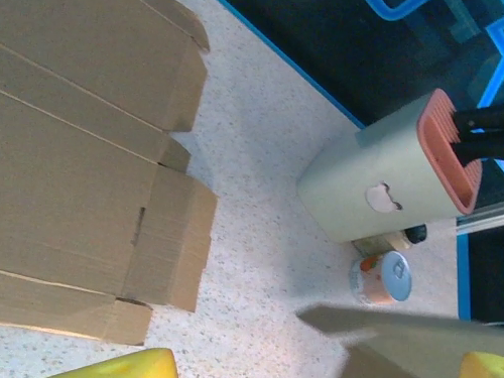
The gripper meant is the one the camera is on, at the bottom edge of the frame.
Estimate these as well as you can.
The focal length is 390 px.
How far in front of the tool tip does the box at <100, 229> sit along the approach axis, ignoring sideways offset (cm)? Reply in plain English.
In the gripper's forward direction, the gap from the tips to the box at <100, 229> measures 24.6 centimetres.
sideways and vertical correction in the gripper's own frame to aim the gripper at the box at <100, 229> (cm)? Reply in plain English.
The in-plane displacement from the gripper axis to the box at <100, 229> amounts to 19.9 centimetres left and 9.0 centimetres down.
